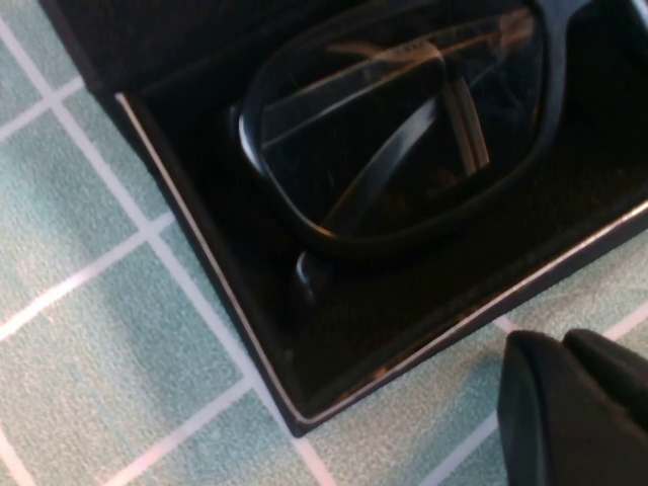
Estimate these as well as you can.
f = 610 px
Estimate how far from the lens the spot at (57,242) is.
146 mm
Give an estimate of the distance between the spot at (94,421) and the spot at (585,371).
100 mm
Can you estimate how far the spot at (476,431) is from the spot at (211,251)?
70 mm
